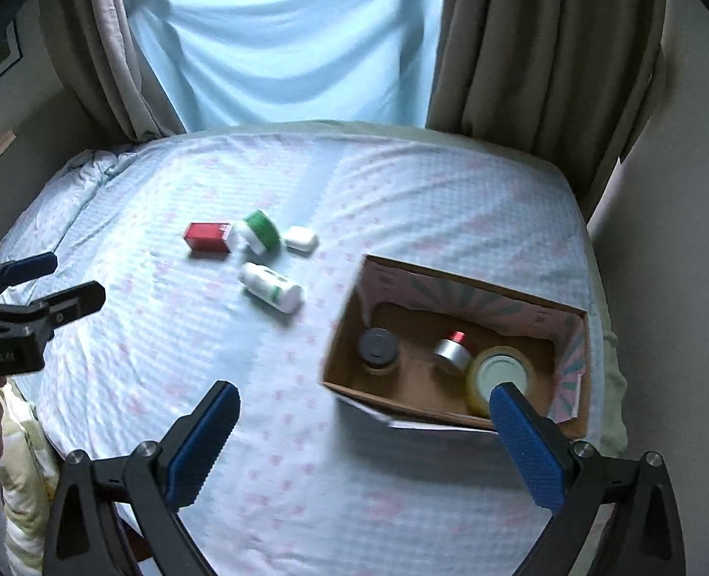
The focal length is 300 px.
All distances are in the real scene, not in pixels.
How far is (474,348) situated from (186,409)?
0.406m

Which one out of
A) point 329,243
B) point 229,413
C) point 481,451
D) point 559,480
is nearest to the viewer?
point 559,480

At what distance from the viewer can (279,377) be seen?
369 mm

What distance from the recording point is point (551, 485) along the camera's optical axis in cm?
5.8

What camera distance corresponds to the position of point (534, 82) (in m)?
0.419

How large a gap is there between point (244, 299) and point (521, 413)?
0.416 m

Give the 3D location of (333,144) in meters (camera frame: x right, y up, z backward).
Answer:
(-0.048, 0.328, -0.627)

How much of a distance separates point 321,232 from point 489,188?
1.129 ft

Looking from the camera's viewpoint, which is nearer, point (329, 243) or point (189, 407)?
point (189, 407)

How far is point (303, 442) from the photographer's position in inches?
13.02

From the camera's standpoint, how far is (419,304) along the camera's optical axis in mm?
390

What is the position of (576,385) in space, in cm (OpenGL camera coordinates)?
(25.8, -11.3, -26.3)

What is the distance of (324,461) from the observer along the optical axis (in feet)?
1.051

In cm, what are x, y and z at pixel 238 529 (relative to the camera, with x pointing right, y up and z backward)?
(-14.5, -29.5, -25.7)

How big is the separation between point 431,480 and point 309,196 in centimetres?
50.4

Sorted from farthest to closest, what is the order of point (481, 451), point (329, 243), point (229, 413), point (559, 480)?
point (329, 243) > point (481, 451) > point (229, 413) > point (559, 480)

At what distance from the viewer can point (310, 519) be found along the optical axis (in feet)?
0.906

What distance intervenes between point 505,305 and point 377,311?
169 millimetres

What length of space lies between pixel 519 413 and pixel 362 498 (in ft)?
0.994

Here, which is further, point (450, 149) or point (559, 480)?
point (450, 149)

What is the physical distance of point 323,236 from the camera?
49.1cm

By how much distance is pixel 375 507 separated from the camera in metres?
0.291

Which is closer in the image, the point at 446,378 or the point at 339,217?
the point at 446,378
